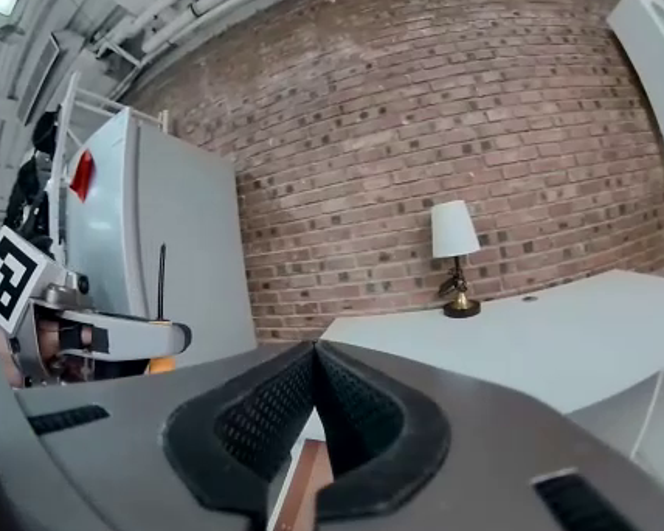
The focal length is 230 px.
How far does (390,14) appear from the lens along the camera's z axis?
75.4 cm

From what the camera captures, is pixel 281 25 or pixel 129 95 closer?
pixel 281 25

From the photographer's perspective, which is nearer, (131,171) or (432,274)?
(131,171)

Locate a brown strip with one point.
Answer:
(300,483)

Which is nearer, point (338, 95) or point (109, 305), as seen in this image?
point (109, 305)

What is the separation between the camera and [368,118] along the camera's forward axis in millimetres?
871

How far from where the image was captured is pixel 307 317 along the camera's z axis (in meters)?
1.05

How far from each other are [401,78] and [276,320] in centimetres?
124.4

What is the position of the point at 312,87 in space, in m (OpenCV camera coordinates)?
(-0.081, -0.835, 0.910)

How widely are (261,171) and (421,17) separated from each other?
112.2 cm

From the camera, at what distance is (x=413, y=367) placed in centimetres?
8.1

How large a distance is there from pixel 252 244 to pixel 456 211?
0.88 metres

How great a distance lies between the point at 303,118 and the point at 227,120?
469mm

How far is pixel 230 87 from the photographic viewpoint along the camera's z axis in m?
1.02

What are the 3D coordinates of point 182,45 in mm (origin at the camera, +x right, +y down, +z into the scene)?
(-1129, -1618, 1083)

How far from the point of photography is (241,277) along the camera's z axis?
1.00 meters

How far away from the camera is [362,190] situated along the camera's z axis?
3.023ft

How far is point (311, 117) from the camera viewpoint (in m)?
0.93
